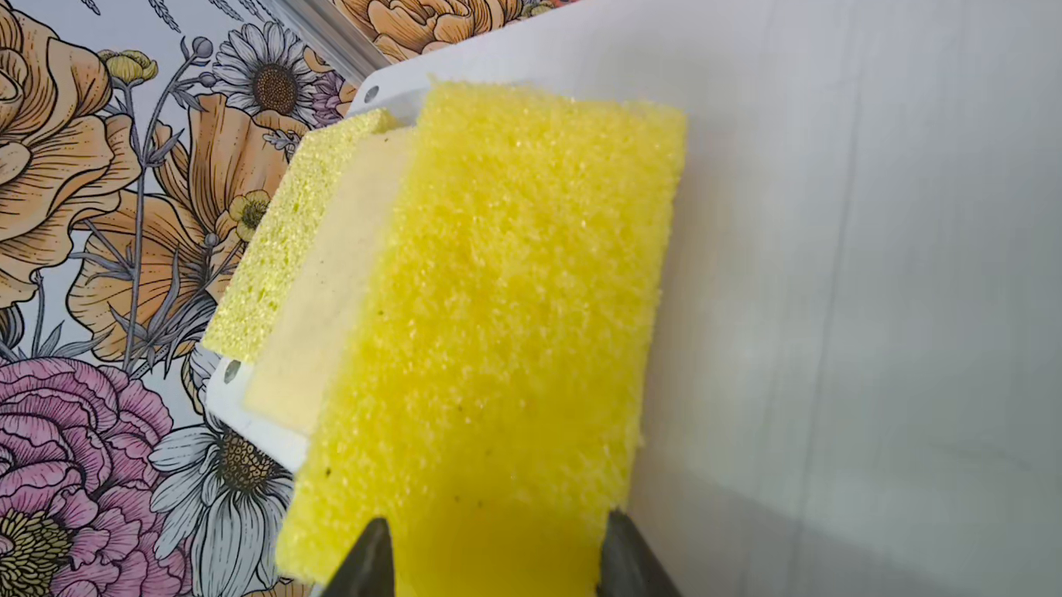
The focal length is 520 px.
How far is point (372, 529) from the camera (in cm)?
8.6
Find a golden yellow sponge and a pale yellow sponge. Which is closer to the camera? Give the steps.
Golden yellow sponge: at (477, 434), depth: about 10.9 cm
Pale yellow sponge: at (240, 327), depth: about 23.5 cm
Depths: 10.9 < 23.5
Closer to the camera: golden yellow sponge
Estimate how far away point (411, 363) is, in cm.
11.5
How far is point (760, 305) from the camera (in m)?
0.116
